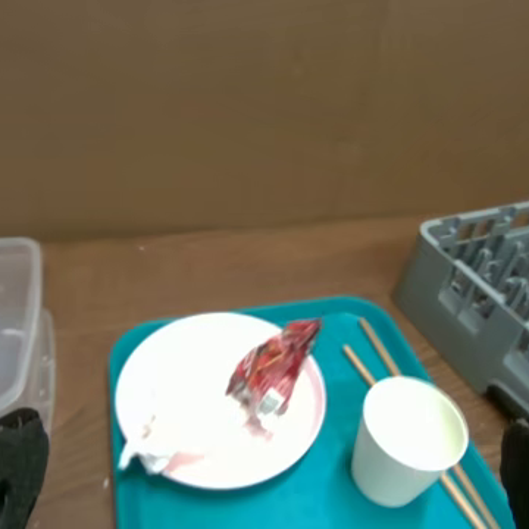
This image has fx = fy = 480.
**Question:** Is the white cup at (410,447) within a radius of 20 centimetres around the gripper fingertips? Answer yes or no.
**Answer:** No.

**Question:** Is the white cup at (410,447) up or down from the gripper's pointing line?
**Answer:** Down.

